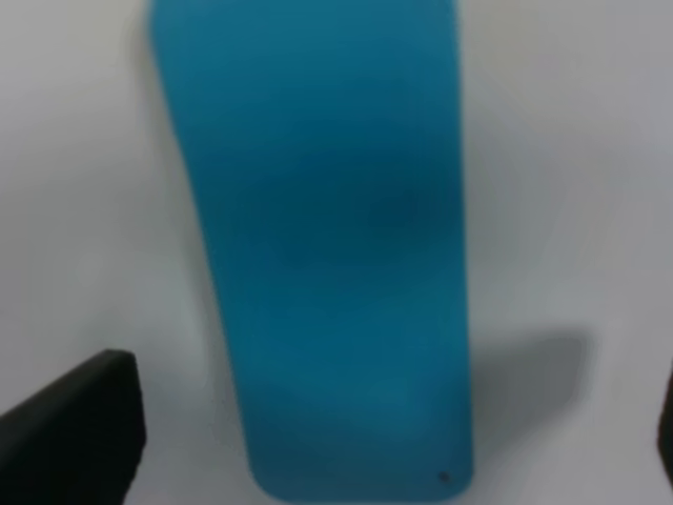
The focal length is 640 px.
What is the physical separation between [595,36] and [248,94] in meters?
0.06

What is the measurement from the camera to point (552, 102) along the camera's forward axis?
10.6 centimetres

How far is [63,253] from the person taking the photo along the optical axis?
0.13m

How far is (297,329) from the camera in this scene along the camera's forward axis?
12.4 centimetres

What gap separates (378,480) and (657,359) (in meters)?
0.06

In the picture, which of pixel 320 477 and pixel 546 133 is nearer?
pixel 546 133

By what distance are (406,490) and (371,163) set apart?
0.07 metres

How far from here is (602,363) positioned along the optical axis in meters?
0.12

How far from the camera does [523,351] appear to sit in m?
0.12

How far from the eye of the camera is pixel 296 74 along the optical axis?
0.351ft

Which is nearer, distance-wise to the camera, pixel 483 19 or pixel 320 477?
pixel 483 19

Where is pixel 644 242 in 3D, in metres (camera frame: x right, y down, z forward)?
(0.052, -0.002, 0.112)

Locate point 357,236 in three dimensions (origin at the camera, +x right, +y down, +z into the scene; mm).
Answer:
(3, -4, 116)

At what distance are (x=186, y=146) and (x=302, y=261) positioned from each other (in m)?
0.03

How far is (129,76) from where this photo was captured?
0.11 m

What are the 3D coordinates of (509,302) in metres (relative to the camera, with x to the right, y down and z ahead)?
(0.031, 0.009, 0.119)

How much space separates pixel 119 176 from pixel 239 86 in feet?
0.10

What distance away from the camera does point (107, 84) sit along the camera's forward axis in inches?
4.53

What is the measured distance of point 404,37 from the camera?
10.3 cm

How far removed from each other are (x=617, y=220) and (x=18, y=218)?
4.39 inches
